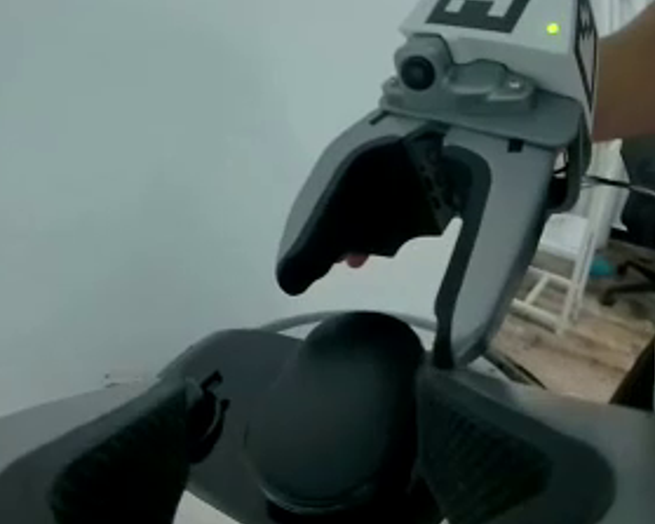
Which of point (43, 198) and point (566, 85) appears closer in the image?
point (566, 85)

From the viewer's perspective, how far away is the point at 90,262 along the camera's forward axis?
42.5 cm

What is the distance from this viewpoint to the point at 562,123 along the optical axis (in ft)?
0.400

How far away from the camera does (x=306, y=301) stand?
2.566 ft

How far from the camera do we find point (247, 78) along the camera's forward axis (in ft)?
1.644

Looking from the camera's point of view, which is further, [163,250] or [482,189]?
[163,250]

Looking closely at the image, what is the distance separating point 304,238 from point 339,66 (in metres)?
0.595

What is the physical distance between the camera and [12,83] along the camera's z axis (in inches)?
11.06

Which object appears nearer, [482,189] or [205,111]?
[482,189]

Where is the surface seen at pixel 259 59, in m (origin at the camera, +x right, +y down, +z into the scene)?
(-0.108, -0.324, 0.503)

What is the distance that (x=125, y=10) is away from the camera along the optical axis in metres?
0.337

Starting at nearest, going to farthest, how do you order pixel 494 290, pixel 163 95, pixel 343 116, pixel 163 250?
pixel 494 290
pixel 163 95
pixel 163 250
pixel 343 116

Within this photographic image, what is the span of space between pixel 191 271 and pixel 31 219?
252 millimetres

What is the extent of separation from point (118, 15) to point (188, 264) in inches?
14.85

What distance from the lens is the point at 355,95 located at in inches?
26.97

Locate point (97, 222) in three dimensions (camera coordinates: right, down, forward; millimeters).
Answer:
(-306, -46, 415)

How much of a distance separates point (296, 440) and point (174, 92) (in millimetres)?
470

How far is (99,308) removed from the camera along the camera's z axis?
17.94 inches

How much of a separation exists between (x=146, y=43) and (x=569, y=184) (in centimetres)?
48.8

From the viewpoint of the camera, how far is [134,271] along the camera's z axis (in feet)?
1.566

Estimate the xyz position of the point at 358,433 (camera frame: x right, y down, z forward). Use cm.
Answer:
(1.1, 6.0, 12.2)

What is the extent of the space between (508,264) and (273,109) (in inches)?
21.03

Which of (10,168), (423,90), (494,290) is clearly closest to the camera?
(494,290)
